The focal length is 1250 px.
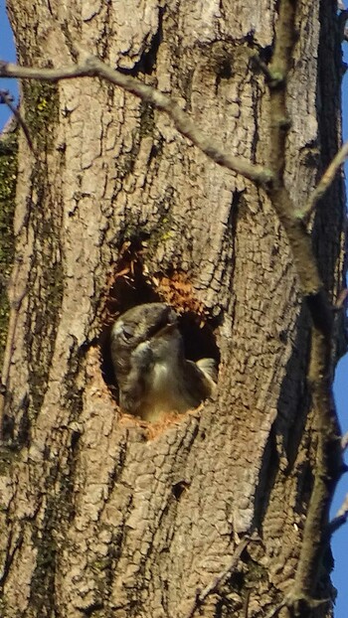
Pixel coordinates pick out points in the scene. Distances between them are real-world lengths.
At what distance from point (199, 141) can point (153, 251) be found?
164 centimetres

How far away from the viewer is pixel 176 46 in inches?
173

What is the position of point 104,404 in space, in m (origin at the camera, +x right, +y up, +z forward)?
(-0.23, -0.32, 4.14)

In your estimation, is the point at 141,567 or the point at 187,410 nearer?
the point at 141,567

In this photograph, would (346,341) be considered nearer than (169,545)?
No

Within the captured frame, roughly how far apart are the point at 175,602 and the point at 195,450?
494mm

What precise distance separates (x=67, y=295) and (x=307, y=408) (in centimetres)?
91

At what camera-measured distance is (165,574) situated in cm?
396

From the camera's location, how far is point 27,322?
4238mm

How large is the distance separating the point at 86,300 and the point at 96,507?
2.32 feet

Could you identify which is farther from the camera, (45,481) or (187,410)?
(187,410)

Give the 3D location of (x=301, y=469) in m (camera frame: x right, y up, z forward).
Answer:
(0.43, -0.54, 4.18)

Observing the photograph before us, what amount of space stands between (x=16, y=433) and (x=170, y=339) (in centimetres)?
102

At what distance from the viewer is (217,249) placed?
13.9 ft

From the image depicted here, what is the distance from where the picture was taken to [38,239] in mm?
4352

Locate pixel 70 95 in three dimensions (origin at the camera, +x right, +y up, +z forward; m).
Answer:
(-0.37, 0.75, 4.41)

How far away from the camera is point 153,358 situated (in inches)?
199

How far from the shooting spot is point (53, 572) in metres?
4.00

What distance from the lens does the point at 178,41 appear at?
4.39 metres

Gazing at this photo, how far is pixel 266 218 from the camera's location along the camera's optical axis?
14.0 ft

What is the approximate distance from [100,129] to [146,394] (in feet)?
3.79
